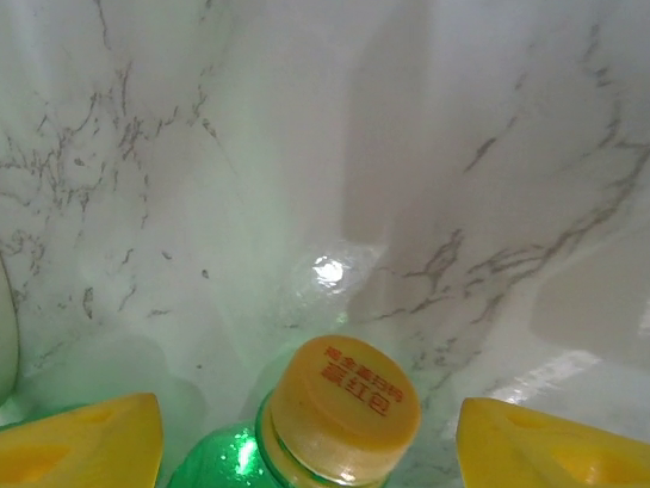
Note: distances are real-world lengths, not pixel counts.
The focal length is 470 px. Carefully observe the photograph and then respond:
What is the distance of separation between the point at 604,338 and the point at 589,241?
0.074 feet

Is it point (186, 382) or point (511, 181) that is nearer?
point (511, 181)

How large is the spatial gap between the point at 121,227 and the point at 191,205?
32 mm

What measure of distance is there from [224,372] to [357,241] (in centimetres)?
7.1

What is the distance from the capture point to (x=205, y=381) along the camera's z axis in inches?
6.32

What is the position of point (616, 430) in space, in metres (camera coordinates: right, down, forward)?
(0.066, 0.042, 0.109)

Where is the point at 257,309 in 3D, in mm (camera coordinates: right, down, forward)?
(-20, 19, 139)

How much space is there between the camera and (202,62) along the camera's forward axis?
4.56 inches

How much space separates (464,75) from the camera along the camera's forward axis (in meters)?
0.094

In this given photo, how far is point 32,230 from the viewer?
0.554 ft

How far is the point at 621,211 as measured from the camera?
9.2 centimetres

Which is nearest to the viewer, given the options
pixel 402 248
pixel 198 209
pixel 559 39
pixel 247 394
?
pixel 559 39

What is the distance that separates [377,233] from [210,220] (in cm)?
4.9

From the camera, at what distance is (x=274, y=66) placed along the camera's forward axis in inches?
4.28

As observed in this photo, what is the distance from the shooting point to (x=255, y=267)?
0.437 feet

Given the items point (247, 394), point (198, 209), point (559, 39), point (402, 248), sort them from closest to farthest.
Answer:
point (559, 39)
point (402, 248)
point (198, 209)
point (247, 394)

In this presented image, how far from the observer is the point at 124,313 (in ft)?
0.541

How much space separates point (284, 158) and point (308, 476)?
0.072m

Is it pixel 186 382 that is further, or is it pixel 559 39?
pixel 186 382

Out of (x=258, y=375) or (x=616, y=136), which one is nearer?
(x=616, y=136)

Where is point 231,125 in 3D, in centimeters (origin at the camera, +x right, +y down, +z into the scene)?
(-2.4, -3.0, 11.9)

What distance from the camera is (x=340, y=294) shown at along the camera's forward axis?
0.125 metres
